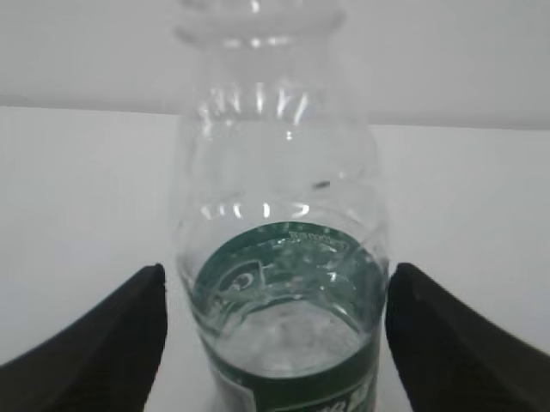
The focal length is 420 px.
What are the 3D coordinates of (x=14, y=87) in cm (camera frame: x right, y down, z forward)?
(-28.5, -11.2, 46.1)

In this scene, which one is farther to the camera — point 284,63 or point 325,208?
point 284,63

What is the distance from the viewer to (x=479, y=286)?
8.78 inches

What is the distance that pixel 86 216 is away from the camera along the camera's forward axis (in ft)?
0.958

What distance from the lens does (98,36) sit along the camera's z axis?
1.327ft

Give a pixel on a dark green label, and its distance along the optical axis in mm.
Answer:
(284, 378), 109 mm

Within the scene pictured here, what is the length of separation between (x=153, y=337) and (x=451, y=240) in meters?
0.198

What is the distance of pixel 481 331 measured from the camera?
0.081 meters

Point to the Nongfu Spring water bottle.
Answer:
(280, 257)

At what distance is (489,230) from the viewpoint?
25.8cm

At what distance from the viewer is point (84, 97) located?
45.1 centimetres

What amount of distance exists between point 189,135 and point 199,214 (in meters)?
0.119

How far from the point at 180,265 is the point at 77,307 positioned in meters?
0.057

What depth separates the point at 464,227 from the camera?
0.262 m

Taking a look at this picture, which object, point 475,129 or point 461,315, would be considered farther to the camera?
point 475,129

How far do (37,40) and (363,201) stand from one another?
358mm

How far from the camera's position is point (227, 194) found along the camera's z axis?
0.307 metres

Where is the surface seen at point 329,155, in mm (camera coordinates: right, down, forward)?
(43, -29, 345)

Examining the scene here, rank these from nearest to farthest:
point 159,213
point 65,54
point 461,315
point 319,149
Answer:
point 461,315, point 159,213, point 319,149, point 65,54
